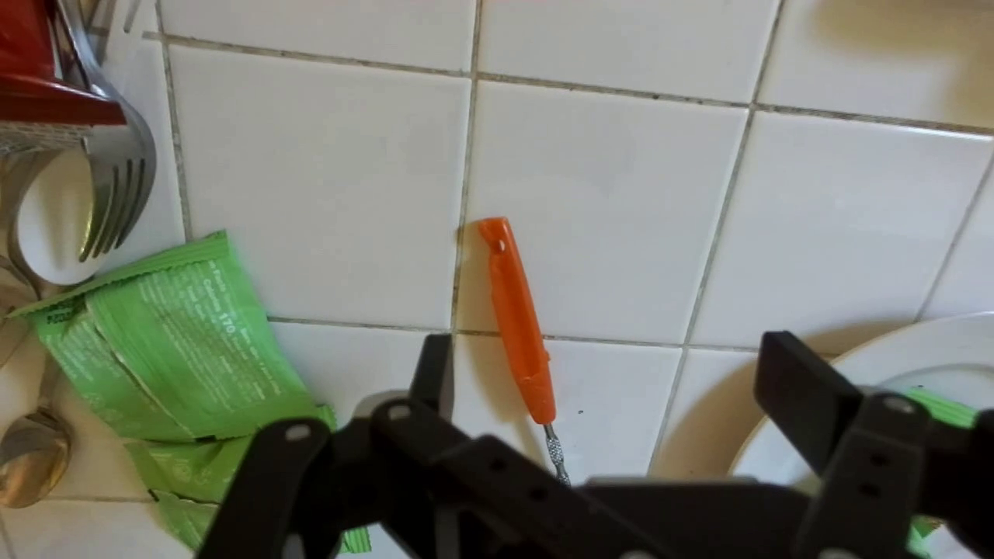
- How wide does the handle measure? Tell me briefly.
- 0.02 metres or so.
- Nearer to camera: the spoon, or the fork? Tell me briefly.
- Closer: the fork
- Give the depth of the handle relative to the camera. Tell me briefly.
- Somewhere near 0.25 metres.
